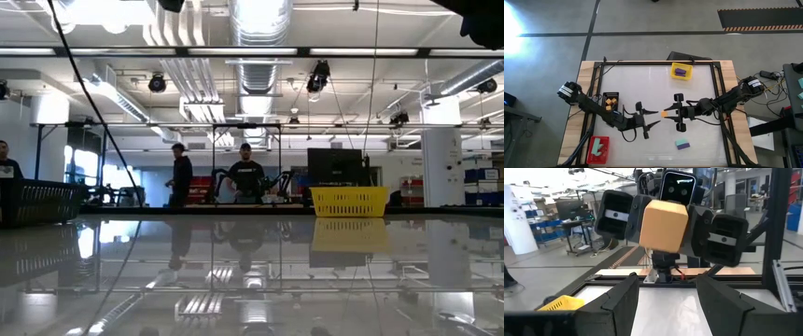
By how much should the gripper move forward to bring its tips level with the cube at pixel [662, 224] in cm? Reply in plain English.
The remaining forward travel before the fingers are even with the cube at pixel [662, 224] is 0.9 cm.
Robot, how far up or down in your own frame do you need to shift to line up with the cube at pixel [662, 224] in cm? Reply in plain English.
The gripper's vertical error to the cube at pixel [662, 224], expressed in its own frame, is 3.8 cm up.
How much left-right adjustment before the fingers are lined up with the cube at pixel [662, 224] in cm? Reply in plain English.
The lateral offset of the cube at pixel [662, 224] from the gripper fingertips is 0.4 cm left.
